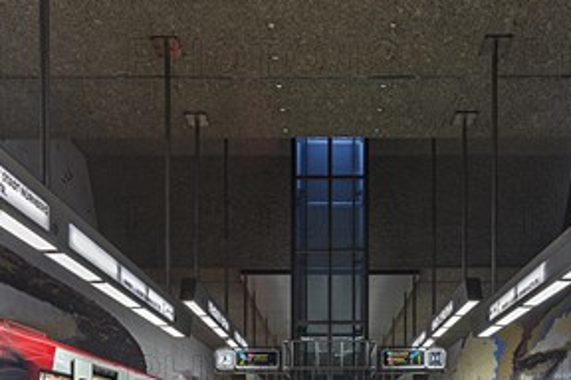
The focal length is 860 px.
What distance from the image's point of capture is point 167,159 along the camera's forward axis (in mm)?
9787

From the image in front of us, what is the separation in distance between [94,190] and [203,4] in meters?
10.4

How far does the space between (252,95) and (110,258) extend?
2.83 meters

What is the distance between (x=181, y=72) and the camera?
29.6 ft

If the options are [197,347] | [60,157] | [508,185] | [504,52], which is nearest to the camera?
[504,52]

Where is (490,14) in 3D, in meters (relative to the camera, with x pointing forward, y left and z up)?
(7.61, -1.79, 1.52)

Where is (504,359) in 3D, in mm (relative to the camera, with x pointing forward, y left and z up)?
(18165, -4726, -3647)

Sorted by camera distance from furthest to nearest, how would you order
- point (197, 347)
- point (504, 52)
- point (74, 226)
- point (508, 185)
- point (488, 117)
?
1. point (197, 347)
2. point (508, 185)
3. point (488, 117)
4. point (504, 52)
5. point (74, 226)

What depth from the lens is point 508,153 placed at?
644 inches

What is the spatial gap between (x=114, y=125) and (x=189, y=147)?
5.59 metres

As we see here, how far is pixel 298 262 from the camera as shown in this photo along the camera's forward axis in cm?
1746

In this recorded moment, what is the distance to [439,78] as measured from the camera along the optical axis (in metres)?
9.10

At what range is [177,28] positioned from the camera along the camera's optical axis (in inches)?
315

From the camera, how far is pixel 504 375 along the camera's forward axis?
59.2 ft

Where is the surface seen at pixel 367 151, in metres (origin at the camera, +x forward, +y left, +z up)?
(17.49, -1.67, 0.77)

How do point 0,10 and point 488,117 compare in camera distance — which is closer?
point 0,10

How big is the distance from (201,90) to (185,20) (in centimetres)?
177

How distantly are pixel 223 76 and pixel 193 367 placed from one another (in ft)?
55.8

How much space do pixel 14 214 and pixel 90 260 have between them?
5.55ft

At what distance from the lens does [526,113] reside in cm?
1018

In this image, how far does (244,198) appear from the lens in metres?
18.8

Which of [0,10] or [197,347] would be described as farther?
[197,347]

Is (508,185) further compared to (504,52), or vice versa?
(508,185)
